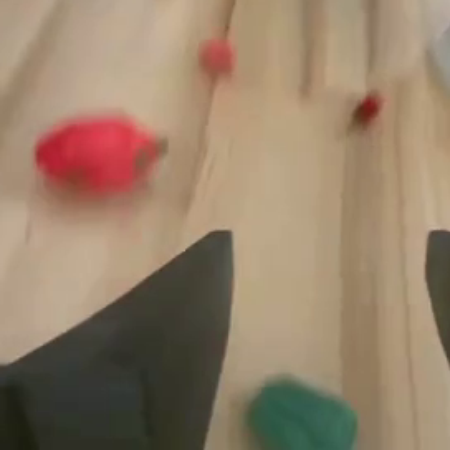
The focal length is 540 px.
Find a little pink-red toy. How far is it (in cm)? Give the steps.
Pixel: (98, 153)
Edge pixels: (37, 160), (164, 149)
Apparent span = √((164 - 37)² + (160 - 149)²) = 127 px
Physical span ≈ 7.4 cm
Distance = focal length · physical span / apparent span = 540 · 7.4 / 127 = 31.5 cm
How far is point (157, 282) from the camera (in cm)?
8.1
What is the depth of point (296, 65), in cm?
48.4
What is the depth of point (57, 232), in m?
0.318
